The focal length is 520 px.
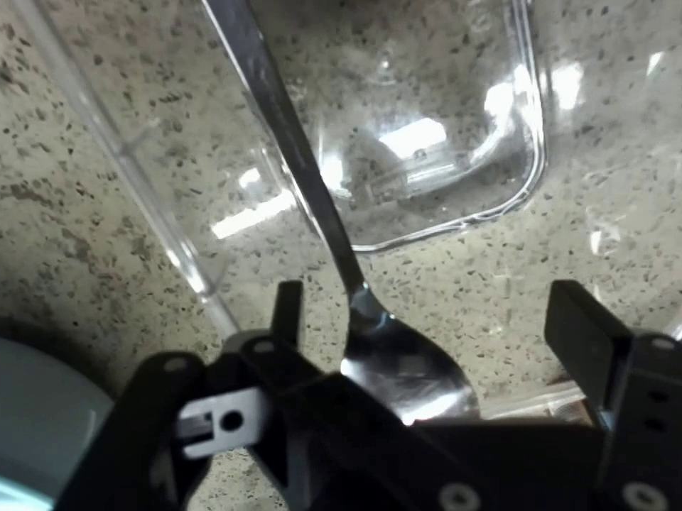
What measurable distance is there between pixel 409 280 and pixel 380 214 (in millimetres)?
37

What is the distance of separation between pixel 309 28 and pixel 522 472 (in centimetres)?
14.8

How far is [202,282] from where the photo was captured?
0.759ft

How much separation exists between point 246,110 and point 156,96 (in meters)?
0.03

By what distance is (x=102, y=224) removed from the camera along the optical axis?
21.4 cm

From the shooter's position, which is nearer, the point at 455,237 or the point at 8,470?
the point at 8,470

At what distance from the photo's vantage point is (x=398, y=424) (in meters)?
0.09

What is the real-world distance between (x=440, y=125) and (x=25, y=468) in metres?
0.18

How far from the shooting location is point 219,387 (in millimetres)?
112

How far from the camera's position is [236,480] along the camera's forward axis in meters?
0.32

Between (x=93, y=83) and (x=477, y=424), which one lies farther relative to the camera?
(x=93, y=83)

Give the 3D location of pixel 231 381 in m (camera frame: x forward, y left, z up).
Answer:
(0.114, 0.024, -0.028)

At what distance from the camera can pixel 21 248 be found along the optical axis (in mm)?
219

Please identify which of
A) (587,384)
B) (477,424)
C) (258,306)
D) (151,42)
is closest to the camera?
(477,424)

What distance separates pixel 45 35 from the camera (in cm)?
17.3

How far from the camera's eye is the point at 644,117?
0.645 ft

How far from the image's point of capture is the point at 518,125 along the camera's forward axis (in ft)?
0.65

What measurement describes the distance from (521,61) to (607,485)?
0.496 ft

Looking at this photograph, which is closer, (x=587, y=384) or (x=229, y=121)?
(x=587, y=384)

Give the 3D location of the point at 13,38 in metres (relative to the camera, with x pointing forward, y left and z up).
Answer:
(0.173, 0.109, 0.073)

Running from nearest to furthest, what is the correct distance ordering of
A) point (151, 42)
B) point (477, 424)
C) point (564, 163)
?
1. point (477, 424)
2. point (151, 42)
3. point (564, 163)

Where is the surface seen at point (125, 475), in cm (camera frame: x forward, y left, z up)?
(8.1, 3.4, -3.5)

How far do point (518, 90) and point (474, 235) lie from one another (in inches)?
2.43
